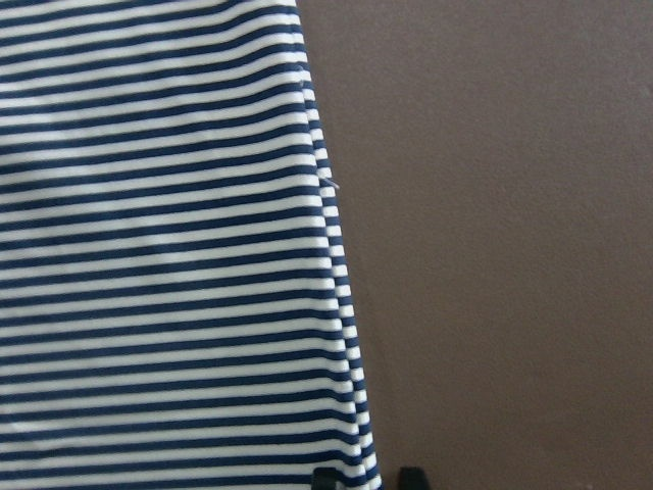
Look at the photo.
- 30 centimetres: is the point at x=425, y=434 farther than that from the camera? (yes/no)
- no
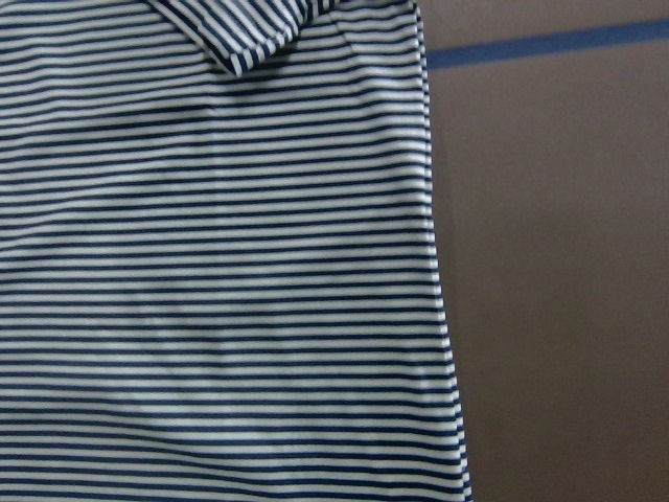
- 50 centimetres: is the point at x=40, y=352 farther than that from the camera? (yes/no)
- no
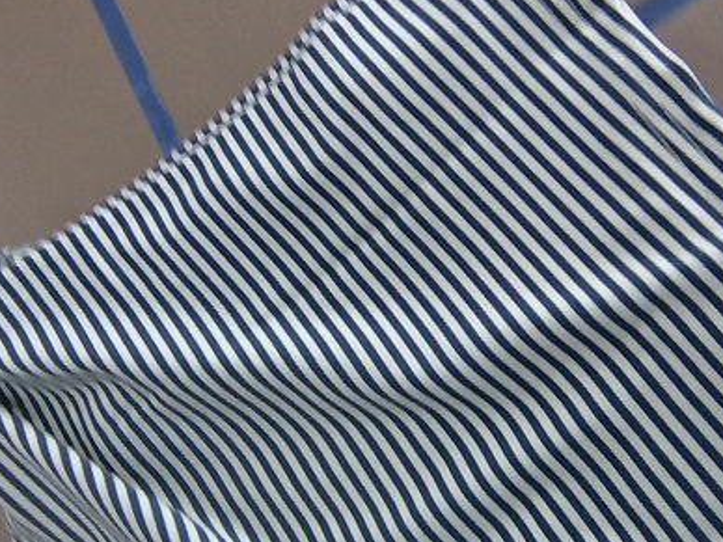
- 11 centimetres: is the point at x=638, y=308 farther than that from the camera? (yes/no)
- yes
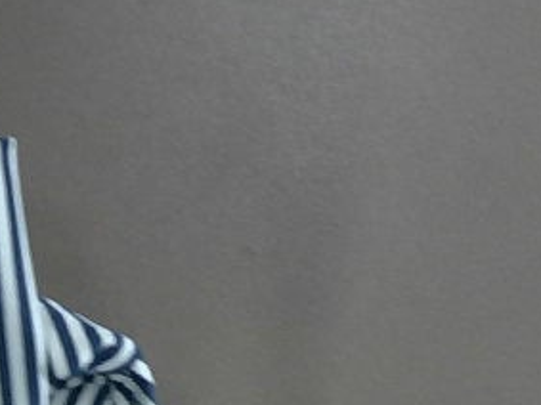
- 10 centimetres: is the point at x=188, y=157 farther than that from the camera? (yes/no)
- yes
